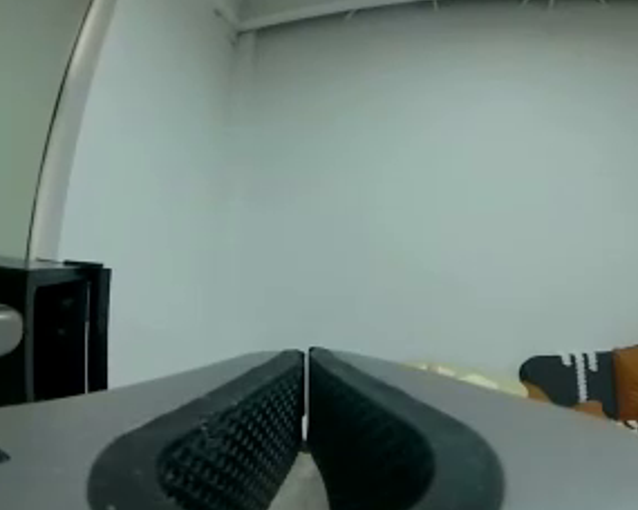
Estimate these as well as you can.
Report the depth difference of the spot at pixel (410, 142) with respect to the spot at pixel (101, 303).
Depth difference is 95 cm.
Quick one: depth of the spot at pixel (592, 130)?
That's 151 cm.
Is the spot at pixel (240, 146) set back farther from the camera than the spot at pixel (23, 155)? Yes or no?
Yes.
How far from the camera would you say the spot at pixel (453, 57) is?
Around 174 cm.
What is the true 3D distance from the spot at pixel (23, 155) to the spot at pixel (480, 267)?
225 cm
